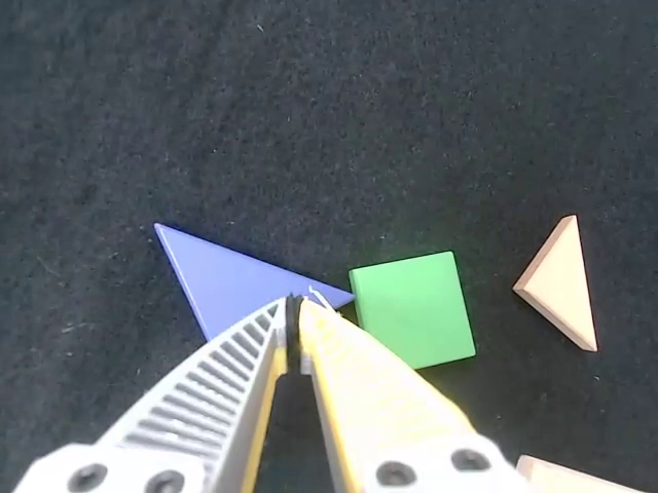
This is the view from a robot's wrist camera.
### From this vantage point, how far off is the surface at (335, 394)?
It's 3.7 inches away.

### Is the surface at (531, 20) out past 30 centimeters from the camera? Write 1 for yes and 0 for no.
0

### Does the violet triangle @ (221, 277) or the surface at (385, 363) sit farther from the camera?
The violet triangle @ (221, 277), by depth.

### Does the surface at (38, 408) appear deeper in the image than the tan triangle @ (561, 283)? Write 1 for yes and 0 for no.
0

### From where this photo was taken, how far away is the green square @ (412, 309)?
Depth: 5.9 inches.

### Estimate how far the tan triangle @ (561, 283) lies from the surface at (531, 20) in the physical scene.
approx 4.1 inches

